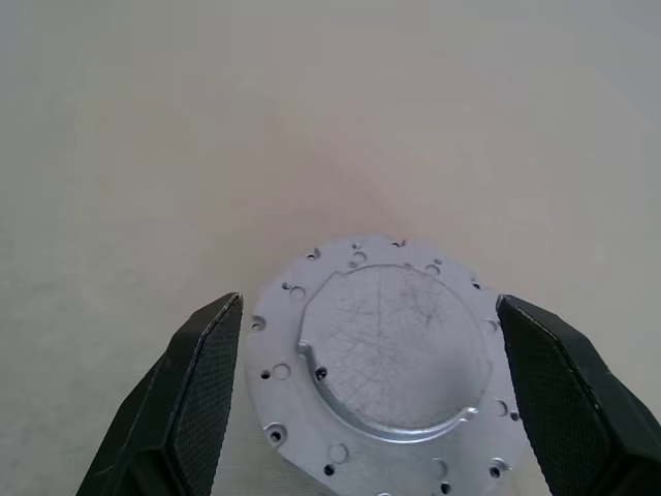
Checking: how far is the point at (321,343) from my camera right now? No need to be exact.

10 cm

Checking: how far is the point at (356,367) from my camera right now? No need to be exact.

10 cm

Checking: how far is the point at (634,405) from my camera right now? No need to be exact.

6 cm

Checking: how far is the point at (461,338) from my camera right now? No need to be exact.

10 cm

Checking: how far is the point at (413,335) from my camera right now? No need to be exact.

10 cm

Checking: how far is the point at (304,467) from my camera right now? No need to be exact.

9 cm

